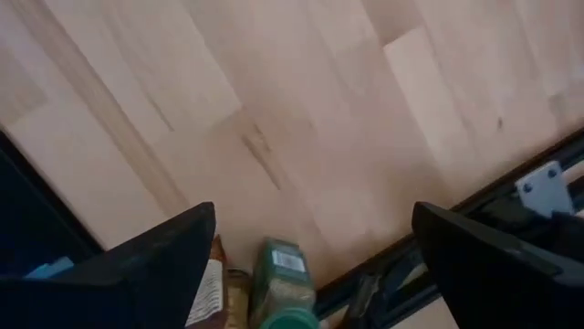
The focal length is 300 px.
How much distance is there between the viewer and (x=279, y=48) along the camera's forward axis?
0.875ft

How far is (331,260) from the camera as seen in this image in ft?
1.044

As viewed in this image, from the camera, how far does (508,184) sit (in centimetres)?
31.1

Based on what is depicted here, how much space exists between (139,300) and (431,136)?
305 mm

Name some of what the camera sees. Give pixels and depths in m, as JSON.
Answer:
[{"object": "green jar", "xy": [280, 291], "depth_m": 0.224}]

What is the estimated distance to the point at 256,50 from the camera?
26.5 centimetres

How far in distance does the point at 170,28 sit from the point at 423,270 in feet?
1.132

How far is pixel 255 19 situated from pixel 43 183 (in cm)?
24.1

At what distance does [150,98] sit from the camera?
26.1 cm

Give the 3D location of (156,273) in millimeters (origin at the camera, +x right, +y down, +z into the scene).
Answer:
(-31, 25, 68)

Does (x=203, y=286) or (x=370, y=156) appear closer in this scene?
(x=203, y=286)

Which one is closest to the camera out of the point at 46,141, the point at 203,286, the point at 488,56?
the point at 203,286

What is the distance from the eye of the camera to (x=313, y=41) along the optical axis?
0.883 feet

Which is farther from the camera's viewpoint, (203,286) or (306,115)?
(306,115)

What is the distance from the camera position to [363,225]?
1.032ft

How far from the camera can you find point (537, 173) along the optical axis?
30.4cm

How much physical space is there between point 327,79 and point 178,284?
238mm

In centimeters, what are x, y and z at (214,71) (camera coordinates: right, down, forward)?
(-6.6, -8.3, 26.4)
